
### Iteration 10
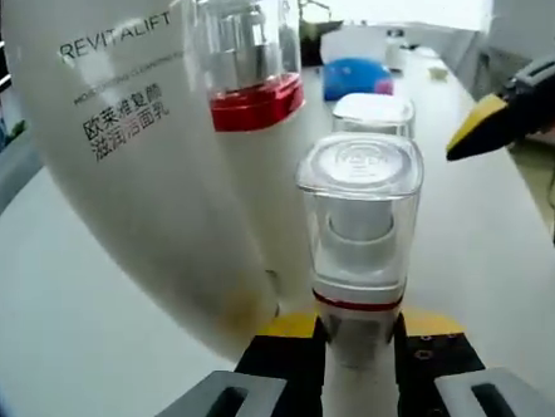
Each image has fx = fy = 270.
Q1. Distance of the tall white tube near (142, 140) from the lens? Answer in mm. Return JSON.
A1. {"result_mm": 53}

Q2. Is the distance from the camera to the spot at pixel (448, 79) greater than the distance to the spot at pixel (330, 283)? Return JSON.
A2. {"result": true}

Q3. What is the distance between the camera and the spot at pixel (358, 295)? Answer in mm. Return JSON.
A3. {"result_mm": 66}

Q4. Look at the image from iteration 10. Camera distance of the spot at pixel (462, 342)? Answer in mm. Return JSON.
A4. {"result_mm": 62}

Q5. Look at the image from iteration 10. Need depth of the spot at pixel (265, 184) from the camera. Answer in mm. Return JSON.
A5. {"result_mm": 96}


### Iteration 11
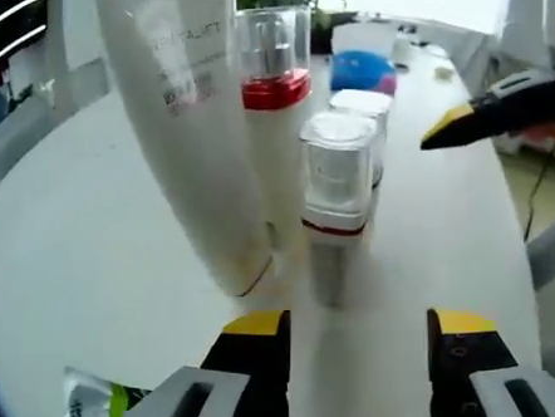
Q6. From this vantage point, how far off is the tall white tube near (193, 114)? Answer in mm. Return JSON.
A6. {"result_mm": 81}

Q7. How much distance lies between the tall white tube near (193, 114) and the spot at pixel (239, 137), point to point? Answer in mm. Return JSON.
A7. {"result_mm": 28}


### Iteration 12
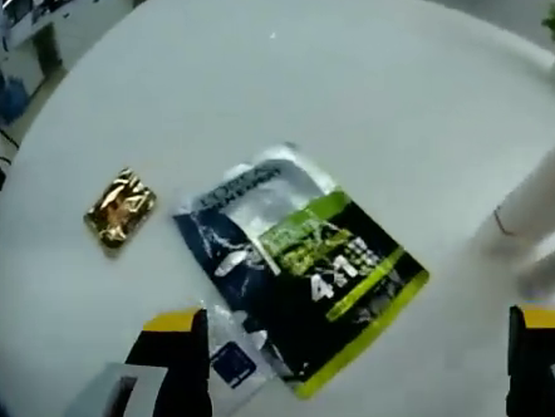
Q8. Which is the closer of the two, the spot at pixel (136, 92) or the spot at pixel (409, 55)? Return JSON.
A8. {"result": "spot at pixel (136, 92)"}

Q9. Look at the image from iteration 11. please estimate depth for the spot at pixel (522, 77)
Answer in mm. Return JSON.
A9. {"result_mm": 112}

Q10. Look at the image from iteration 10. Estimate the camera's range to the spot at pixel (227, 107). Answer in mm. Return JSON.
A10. {"result_mm": 83}

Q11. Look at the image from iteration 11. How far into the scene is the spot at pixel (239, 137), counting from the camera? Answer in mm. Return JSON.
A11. {"result_mm": 106}

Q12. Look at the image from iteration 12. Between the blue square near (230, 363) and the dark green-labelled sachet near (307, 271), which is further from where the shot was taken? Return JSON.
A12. {"result": "dark green-labelled sachet"}

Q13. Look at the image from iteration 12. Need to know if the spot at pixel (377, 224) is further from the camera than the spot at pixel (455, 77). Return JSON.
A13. {"result": false}

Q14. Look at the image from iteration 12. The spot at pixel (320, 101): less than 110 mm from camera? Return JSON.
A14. {"result": false}

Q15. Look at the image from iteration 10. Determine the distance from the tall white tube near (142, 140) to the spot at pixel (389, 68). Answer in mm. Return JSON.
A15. {"result_mm": 732}

